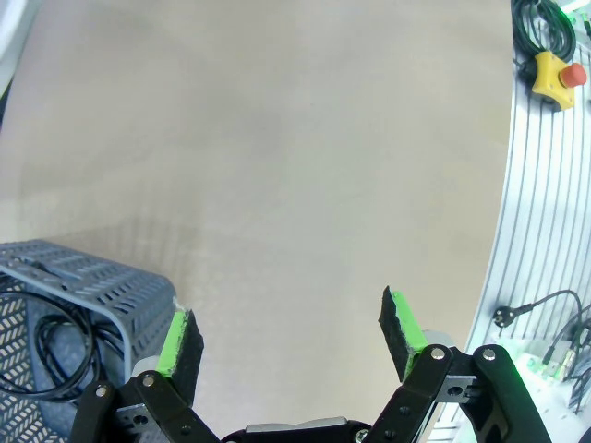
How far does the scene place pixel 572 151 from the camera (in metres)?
0.447

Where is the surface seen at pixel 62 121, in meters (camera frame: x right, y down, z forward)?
(-0.259, -0.116, 0.292)

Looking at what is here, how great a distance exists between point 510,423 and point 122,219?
1.111ft

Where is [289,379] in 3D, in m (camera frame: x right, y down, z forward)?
(-0.008, 0.159, 0.323)

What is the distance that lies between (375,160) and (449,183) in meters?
0.080

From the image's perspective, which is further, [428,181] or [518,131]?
[518,131]

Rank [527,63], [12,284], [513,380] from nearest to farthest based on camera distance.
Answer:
[513,380] → [12,284] → [527,63]

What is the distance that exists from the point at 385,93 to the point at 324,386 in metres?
0.302

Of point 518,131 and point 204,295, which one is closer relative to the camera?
point 204,295

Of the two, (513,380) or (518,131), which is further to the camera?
(518,131)

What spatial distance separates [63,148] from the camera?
0.970 ft

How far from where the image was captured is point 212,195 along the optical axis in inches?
11.97

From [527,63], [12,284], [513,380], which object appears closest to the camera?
[513,380]

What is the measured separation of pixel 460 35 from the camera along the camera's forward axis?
11.44 inches

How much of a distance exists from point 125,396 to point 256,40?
1.021 feet

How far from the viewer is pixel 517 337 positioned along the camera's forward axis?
46.8cm

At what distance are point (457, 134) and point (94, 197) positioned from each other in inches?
14.78

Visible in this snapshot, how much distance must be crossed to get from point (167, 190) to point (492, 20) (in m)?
0.406

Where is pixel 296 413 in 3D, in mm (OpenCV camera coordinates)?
(-1, 203, 328)

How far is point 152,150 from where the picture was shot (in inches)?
11.76

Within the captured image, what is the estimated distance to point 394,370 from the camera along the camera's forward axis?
12.79 inches

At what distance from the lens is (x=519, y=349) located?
1.524 ft

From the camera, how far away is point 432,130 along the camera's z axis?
0.988ft
